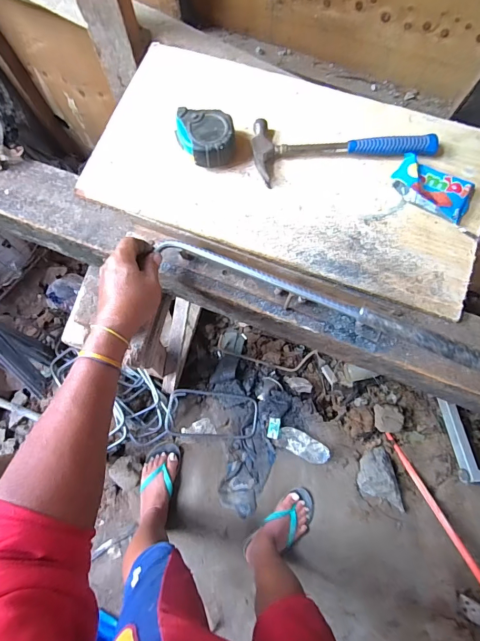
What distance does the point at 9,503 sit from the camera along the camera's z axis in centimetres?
28.9

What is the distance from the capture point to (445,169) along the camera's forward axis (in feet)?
1.83

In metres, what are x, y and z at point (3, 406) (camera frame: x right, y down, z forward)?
(-0.752, 0.272, 1.183)

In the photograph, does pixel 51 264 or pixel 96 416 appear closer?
pixel 96 416

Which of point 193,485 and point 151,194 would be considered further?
point 193,485

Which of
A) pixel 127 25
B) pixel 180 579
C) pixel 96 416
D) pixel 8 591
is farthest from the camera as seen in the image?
pixel 180 579

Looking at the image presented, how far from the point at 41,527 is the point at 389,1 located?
857 millimetres

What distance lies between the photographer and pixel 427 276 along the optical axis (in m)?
0.52

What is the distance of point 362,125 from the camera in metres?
0.57

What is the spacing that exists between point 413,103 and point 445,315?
0.48 m

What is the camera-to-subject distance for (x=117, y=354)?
39.4cm

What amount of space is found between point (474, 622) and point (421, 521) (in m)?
0.26

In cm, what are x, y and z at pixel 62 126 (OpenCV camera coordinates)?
(-64.6, -70.5, 135.4)

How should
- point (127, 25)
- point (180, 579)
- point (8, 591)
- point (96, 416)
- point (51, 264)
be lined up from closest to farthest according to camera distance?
point (8, 591)
point (96, 416)
point (127, 25)
point (180, 579)
point (51, 264)

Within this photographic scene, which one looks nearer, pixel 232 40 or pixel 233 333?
pixel 232 40

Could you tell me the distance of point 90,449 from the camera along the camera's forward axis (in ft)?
1.10

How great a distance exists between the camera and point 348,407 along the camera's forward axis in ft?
4.33

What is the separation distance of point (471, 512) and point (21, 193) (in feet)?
4.69

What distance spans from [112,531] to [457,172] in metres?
1.30

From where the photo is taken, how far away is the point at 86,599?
0.934 feet

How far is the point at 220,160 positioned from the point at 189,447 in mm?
956

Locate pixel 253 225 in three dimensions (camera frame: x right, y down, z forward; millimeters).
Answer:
(20, -136, 536)

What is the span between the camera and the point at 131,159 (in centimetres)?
56.9
